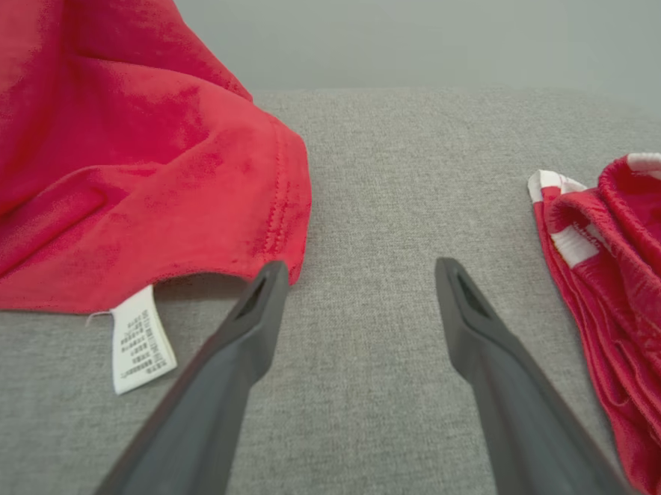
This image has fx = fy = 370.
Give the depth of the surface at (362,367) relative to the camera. 13.9 cm
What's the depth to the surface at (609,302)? 14.5 cm
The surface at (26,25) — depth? 15.8 cm
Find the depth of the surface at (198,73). 20.9 cm
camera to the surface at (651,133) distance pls 26.2 cm
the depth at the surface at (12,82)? 15.2 cm
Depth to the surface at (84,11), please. 18.4 cm
